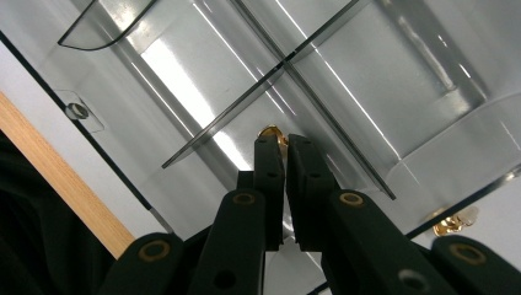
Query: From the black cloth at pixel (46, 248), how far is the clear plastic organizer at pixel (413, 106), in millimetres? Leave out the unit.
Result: 250
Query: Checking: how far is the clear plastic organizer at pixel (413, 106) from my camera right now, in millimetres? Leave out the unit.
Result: 106
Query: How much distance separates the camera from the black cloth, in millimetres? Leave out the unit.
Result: 193
